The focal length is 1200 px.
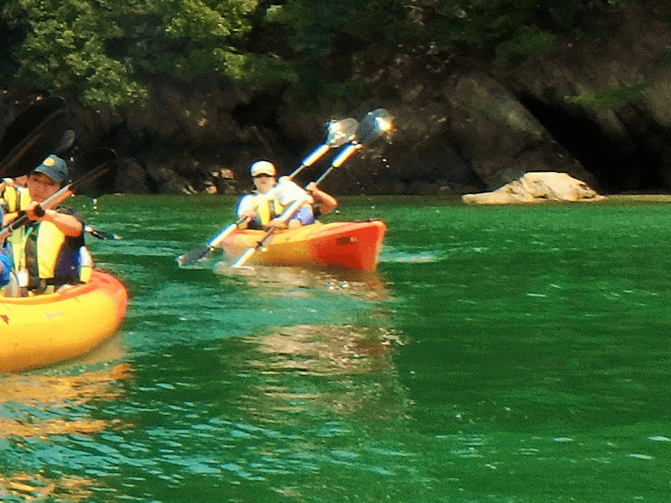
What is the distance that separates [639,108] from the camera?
27.1 metres

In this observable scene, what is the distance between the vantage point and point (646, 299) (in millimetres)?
11096

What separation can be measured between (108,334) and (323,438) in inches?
123

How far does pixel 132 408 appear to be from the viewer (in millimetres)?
6790

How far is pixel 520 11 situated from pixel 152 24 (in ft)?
34.8

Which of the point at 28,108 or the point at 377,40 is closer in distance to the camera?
the point at 28,108

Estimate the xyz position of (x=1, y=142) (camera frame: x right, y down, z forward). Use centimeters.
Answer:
(-213, -69, 755)

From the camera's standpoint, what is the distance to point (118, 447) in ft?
19.4

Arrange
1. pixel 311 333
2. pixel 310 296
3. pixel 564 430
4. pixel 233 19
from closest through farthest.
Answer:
pixel 564 430
pixel 311 333
pixel 310 296
pixel 233 19

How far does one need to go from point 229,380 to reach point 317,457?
1.86 metres

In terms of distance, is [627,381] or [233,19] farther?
[233,19]

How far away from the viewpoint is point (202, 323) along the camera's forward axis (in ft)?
32.3

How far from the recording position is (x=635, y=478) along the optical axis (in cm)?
556

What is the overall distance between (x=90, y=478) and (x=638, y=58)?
76.5ft

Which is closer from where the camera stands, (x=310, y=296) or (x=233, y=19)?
(x=310, y=296)

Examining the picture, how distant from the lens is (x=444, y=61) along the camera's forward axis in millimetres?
30787

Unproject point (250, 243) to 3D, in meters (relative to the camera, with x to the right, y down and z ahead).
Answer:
(-0.96, -0.09, 13.51)

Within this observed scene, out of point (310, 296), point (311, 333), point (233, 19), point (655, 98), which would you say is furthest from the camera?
point (233, 19)

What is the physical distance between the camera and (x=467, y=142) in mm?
30088

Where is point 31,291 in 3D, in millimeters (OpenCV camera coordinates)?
(-2238, 295, 8720)

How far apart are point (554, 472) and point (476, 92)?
79.7ft

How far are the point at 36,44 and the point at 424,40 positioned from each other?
10.9 m

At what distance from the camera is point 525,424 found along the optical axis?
6.49 metres
